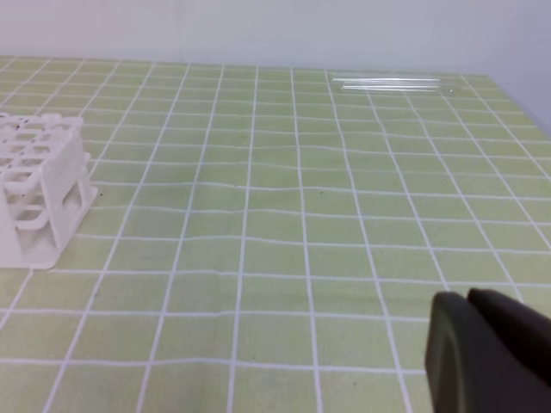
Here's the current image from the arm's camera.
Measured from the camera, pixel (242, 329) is 12.4 inches away.
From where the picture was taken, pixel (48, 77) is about 26.1 inches away.
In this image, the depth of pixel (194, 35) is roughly 28.2 inches.
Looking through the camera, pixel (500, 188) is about 18.5 inches away.
